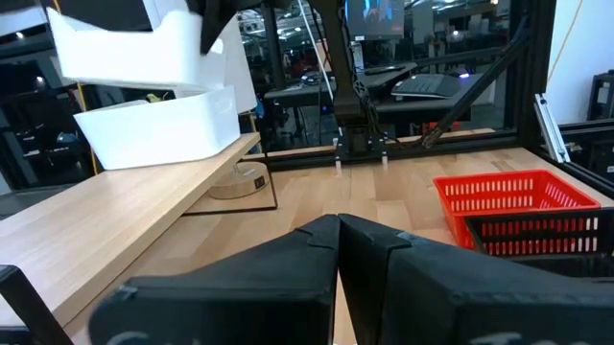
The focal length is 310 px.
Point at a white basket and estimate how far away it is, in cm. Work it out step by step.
Location: (141, 133)
Opposite edges: (89, 142), (237, 119)
Apparent size = √((237 − 89)² + (142 − 119)²) = 150 px
True size ≈ 22.8 cm
Depth = focal length × true size / apparent size = 310 × 22.8 / 150 = 47.1 cm
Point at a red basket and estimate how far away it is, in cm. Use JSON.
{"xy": [519, 192], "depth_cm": 46.7}
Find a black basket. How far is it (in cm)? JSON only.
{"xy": [559, 242], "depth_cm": 35.1}
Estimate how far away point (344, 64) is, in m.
0.646
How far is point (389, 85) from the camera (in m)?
1.190
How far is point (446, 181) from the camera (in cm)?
47.7
